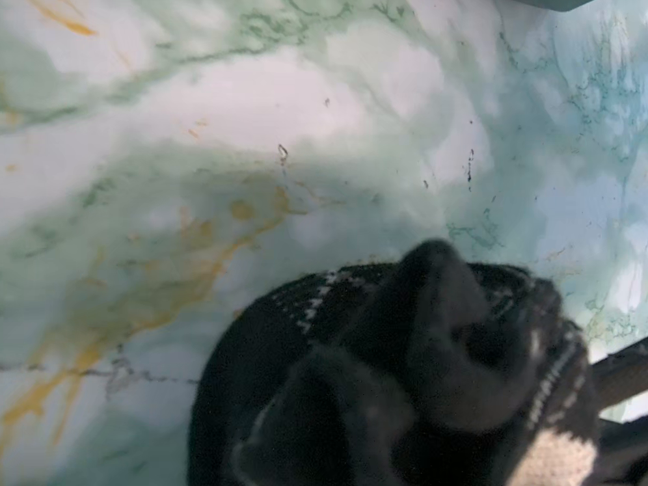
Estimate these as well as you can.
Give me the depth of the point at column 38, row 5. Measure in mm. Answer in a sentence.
The point at column 38, row 5 has a depth from the camera of 87 mm.
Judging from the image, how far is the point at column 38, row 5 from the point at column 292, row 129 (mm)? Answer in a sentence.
The distance separating the point at column 38, row 5 and the point at column 292, row 129 is roughly 49 mm.
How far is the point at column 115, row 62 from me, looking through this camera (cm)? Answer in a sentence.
The depth of the point at column 115, row 62 is 9.2 cm.
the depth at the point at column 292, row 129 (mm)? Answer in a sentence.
The point at column 292, row 129 appears at a camera distance of 112 mm.
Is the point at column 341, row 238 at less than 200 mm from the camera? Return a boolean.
true
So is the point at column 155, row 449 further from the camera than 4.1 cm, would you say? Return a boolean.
true
